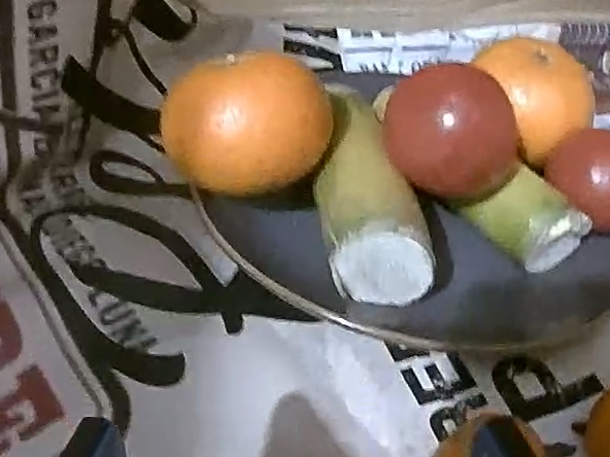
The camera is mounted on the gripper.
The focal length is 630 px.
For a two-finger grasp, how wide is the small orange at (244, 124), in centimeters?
6.1 centimeters
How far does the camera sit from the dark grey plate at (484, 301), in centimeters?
22.3 centimeters
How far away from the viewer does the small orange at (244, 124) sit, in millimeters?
208 millimeters
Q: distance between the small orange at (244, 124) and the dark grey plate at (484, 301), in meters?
0.106 meters
